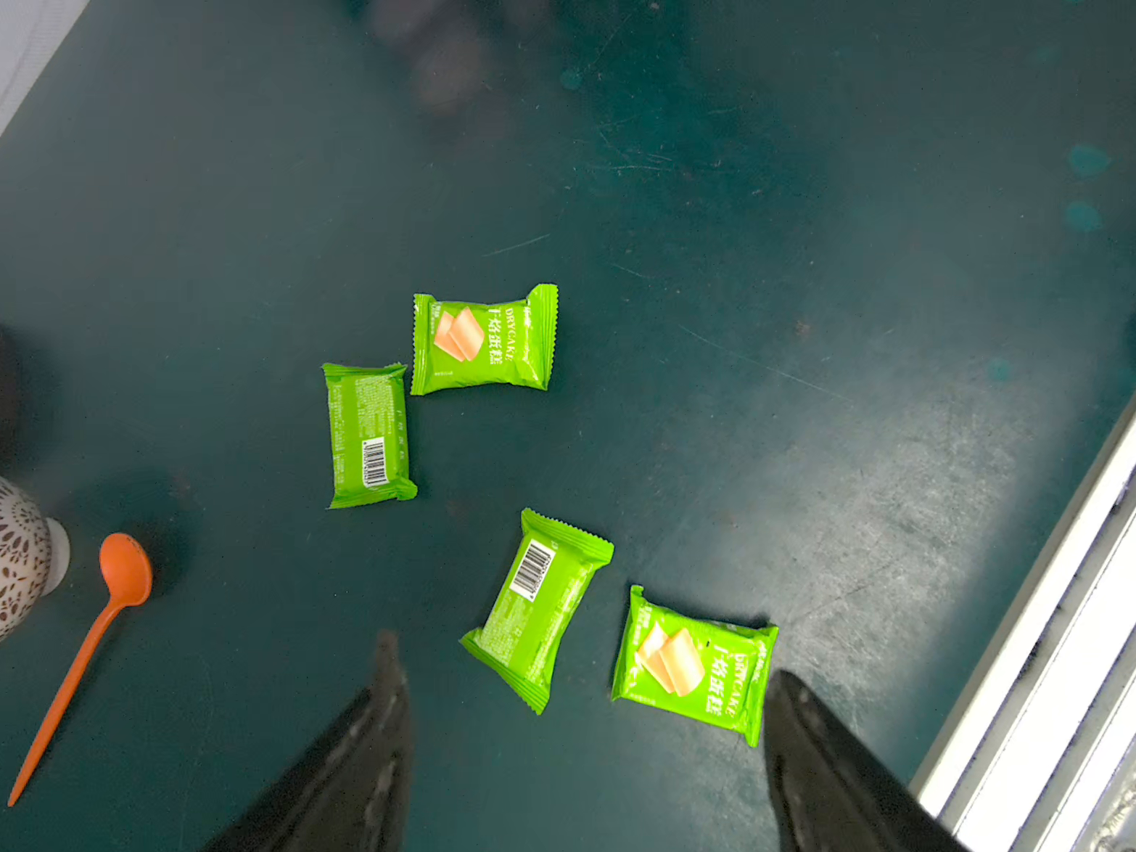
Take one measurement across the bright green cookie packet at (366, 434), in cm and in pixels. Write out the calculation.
Actual size ≈ 4.4 cm
Edge pixels: (331, 436), (405, 433)
Size in the image = √((405 - 331)² + (436 - 433)²) = 74 px
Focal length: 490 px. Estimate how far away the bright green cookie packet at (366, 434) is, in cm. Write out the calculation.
Depth = focal length × actual size / size in the image = 490 × 4.4 / 74 = 29.1 cm
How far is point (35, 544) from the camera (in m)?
0.278
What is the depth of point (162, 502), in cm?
30.9
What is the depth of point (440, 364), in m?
0.273
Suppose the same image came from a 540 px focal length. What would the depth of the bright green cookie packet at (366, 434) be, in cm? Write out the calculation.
Depth = focal length × actual size / size in the image = 540 × 4.4 / 74 = 32.1 cm
